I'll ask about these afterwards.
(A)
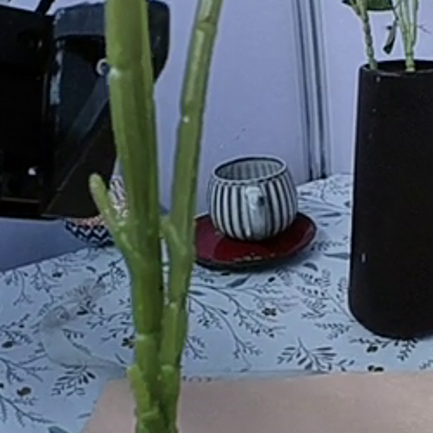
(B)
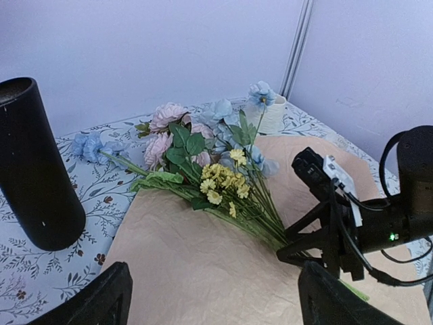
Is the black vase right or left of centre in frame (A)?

Right

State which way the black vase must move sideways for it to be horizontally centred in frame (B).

Right

